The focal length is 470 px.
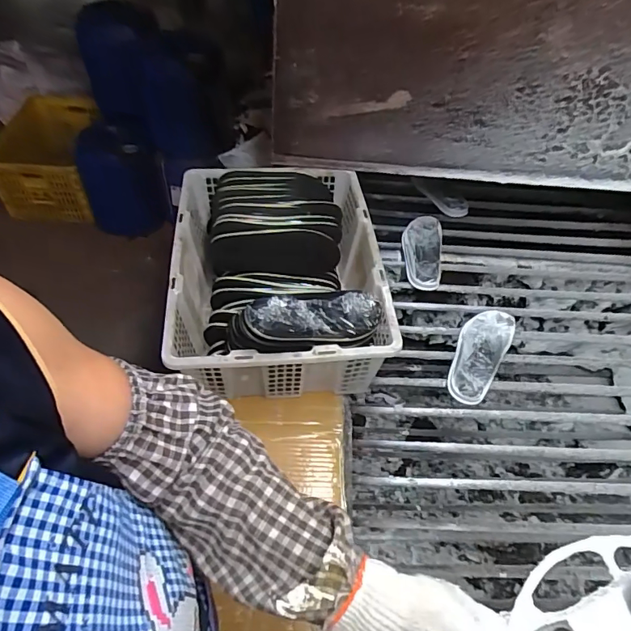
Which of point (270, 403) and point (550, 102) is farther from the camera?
point (550, 102)

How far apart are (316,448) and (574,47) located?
2.749ft

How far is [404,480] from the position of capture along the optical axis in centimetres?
78.3

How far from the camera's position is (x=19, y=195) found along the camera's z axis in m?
2.121

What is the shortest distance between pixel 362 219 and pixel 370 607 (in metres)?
0.660

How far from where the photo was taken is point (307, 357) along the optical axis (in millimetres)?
671

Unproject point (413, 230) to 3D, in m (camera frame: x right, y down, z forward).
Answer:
(0.245, -0.211, 1.163)

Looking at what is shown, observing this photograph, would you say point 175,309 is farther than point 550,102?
No

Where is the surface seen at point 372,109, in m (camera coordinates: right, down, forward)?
(0.112, -0.404, 0.917)

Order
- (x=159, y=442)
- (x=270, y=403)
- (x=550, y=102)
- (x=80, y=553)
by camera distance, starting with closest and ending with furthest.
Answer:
(x=80, y=553)
(x=159, y=442)
(x=270, y=403)
(x=550, y=102)

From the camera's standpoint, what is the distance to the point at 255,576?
40.1 centimetres

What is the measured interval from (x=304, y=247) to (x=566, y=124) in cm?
58.7

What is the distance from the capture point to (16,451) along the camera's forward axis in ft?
0.803

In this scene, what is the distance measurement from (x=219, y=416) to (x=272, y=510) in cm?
9.9

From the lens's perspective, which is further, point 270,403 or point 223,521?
point 270,403

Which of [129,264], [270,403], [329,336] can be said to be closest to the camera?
[329,336]

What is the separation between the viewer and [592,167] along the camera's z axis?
3.264ft

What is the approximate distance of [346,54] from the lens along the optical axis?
83.7 cm

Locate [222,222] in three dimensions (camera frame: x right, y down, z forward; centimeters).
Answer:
(-16.5, -16.6, 83.1)

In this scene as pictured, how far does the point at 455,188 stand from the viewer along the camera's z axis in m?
1.321

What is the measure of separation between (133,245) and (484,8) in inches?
69.22

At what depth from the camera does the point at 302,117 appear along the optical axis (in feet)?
3.043

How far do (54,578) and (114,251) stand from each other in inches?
82.77
